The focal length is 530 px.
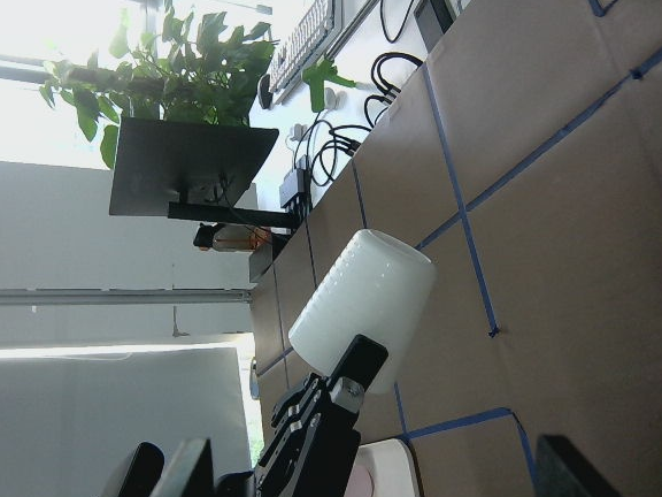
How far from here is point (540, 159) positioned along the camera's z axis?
55.7 cm

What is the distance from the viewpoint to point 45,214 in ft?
8.177

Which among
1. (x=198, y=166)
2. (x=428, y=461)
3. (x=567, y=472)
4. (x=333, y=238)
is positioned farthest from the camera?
(x=198, y=166)

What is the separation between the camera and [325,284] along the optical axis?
0.340 metres

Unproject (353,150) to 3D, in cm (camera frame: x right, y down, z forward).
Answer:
(4.3, -19.1, 104.0)

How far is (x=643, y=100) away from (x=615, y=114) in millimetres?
27

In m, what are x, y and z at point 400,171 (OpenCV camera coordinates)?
(0.104, -0.115, 0.805)

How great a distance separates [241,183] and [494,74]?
31.48 inches

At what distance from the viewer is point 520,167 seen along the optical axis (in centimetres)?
58.3

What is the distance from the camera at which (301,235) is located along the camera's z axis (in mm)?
1178

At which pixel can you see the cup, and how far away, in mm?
(363, 300), 316 mm

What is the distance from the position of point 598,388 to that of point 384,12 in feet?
2.617

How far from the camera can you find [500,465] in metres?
0.598

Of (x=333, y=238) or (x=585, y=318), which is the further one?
(x=333, y=238)

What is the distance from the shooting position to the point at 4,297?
137.6cm

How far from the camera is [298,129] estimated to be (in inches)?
55.00

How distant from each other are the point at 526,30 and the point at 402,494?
0.635m

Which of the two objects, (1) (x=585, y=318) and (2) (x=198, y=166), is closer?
(1) (x=585, y=318)
